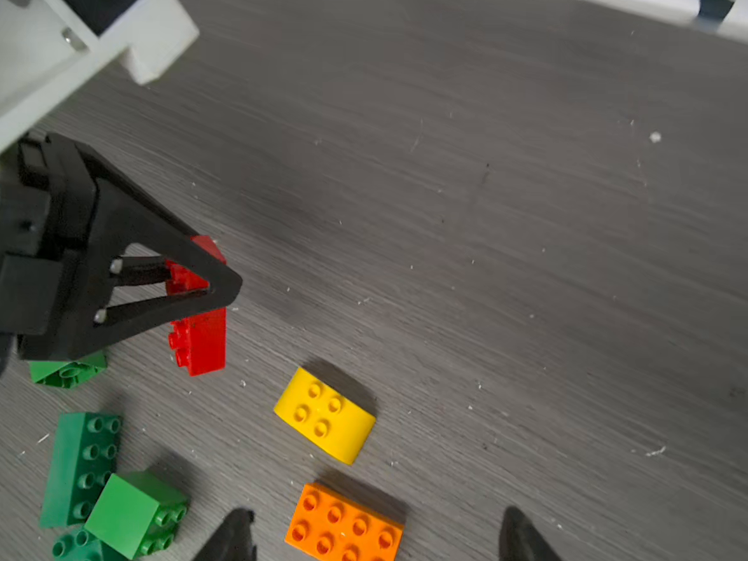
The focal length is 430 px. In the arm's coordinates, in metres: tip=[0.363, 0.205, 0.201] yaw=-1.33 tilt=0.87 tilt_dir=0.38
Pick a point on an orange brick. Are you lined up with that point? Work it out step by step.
Orange brick: at (342, 533)
Spot straight below the gripper: (431, 496)
Error right in the picture ≈ -0.050 m
Error up in the picture ≈ -0.019 m
Picture right, in the arm's axes = (cos(yaw), sin(yaw)) = (cos(-1.33), sin(-1.33)) = (0.238, -0.971)
Picture up, in the arm's axes = (-sin(yaw), cos(yaw)) = (0.971, 0.238)
Move = error right × picture right + error up × picture up = -0.050 × (0.238, -0.971) + (-0.019) × (0.971, 0.238) = (-0.030, 0.044) m
Goal = tip + move = (0.363, 0.205) + (-0.030, 0.044) = (0.333, 0.249) m
Distance to move = √((-0.030)² + 0.044²) = 0.053 m
Lined up (within 0.02 m)? 0.053 ≥ 0.02, so no
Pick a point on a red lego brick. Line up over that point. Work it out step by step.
Red lego brick: at (198, 334)
Spot straight below the gripper: (431, 496)
Error right in the picture ≈ -0.114 m
Error up in the picture ≈ 0.072 m
Picture right, in the arm's axes = (cos(yaw), sin(yaw)) = (cos(-1.33), sin(-1.33)) = (0.238, -0.971)
Picture up, in the arm's axes = (-sin(yaw), cos(yaw)) = (0.971, 0.238)
Move = error right × picture right + error up × picture up = -0.114 × (0.238, -0.971) + 0.072 × (0.971, 0.238) = (0.043, 0.128) m
Goal = tip + move = (0.363, 0.205) + (0.043, 0.128) = (0.406, 0.333) m
Distance to move = √(0.043² + 0.128²) = 0.135 m
Lined up before moving (within 0.02 m)? 0.135 ≥ 0.02, so no
